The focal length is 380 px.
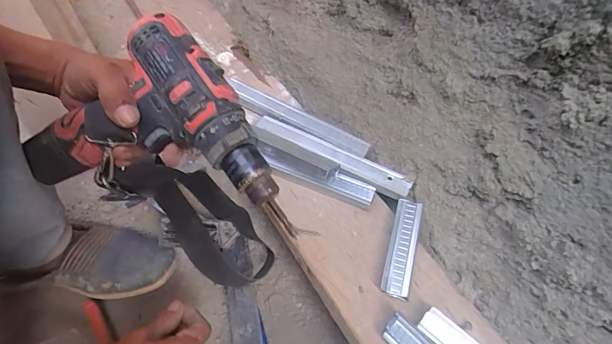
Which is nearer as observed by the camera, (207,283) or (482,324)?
(482,324)

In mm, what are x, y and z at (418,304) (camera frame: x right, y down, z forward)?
(115, 136, 386)

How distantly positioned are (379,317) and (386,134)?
0.712 ft

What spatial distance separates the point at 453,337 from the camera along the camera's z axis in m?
0.359

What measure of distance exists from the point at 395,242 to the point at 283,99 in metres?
0.261

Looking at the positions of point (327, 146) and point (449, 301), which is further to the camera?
point (327, 146)

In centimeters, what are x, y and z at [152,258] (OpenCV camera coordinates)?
(-19.6, 11.1, 48.0)

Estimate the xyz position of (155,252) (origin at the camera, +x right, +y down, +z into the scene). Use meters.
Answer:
(-0.196, 0.105, 0.492)

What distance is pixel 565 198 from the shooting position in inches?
13.21

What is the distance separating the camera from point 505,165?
0.357 metres

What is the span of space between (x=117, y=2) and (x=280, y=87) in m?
0.530

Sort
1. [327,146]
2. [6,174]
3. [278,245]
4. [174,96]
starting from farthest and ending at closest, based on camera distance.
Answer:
[278,245]
[327,146]
[6,174]
[174,96]

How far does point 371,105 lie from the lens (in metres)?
0.492

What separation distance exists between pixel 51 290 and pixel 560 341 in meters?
0.607

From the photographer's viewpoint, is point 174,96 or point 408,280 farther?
point 408,280

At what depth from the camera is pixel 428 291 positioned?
0.395m

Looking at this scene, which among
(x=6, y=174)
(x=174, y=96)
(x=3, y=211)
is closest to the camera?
(x=174, y=96)

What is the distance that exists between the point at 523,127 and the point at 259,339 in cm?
38.6

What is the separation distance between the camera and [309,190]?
1.527 feet

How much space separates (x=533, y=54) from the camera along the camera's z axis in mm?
320

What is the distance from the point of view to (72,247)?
0.477 metres

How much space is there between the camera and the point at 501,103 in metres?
0.358

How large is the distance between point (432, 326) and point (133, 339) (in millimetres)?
283
